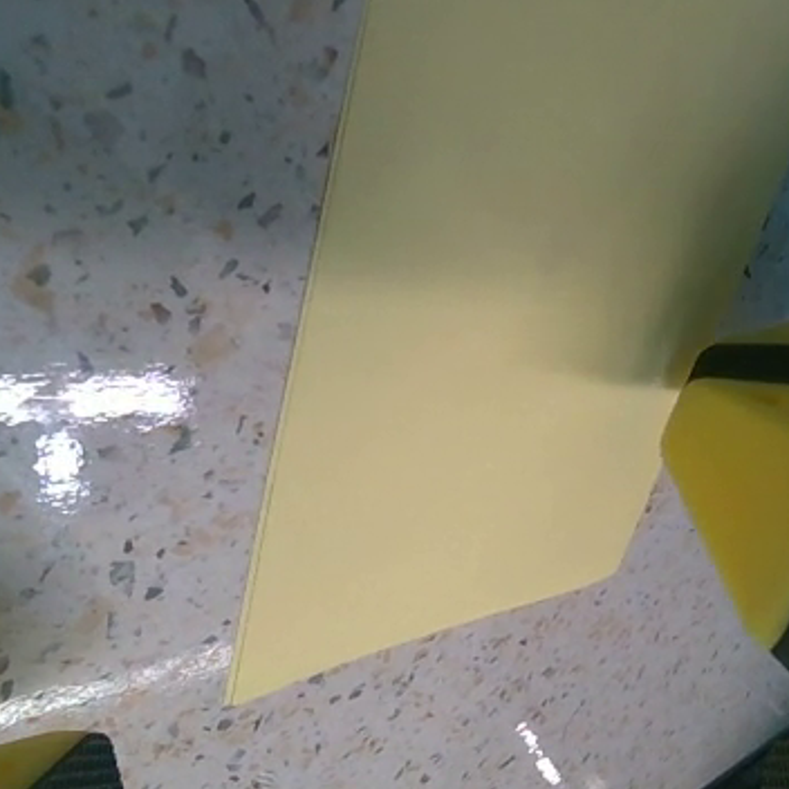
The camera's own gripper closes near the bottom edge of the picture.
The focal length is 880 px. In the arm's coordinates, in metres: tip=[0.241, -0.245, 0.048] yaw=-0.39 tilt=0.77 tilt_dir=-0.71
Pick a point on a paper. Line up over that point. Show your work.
Paper: pixel (586, 93)
Where the gripper would land: (241, 577)
Gap right in the image ≈ 0.060 m
Gap up in the image ≈ 0.049 m
Image right, in the arm's axes = (cos(yaw), sin(yaw)) = (cos(-0.39), sin(-0.39)) = (0.925, -0.380)
Image up, in the arm's axes = (-sin(yaw), cos(yaw)) = (0.380, 0.925)
Move = gap right * image right + gap up * image up = 0.060 * (0.925, -0.380) + 0.049 * (0.380, 0.925) = (0.074, 0.023) m
New position = tip + move = (0.241, -0.245) + (0.074, 0.023) = (0.315, -0.222) m
Distance to move = sqrt(0.074^2 + 0.023^2) = 0.077 m
Already lined up (within 0.02 m)? 0.077 >= 0.02, so no
